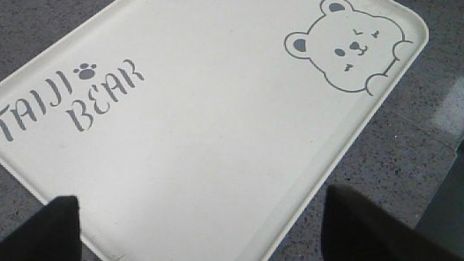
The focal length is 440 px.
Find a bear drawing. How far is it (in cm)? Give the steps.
Location: (351, 44)
Opposite edges: (317, 19), (387, 72)
Size in the image = √((387 - 317)² + (72 - 19)²) = 88 px
Actual size ≈ 8.7 cm
Distance = focal length · actual size / size in the image = 440 · 8.7 / 88 = 43.5 cm
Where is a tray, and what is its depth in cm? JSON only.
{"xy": [200, 108], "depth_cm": 38.8}
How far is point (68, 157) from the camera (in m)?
0.357
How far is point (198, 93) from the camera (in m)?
0.396
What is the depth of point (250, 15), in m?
0.452
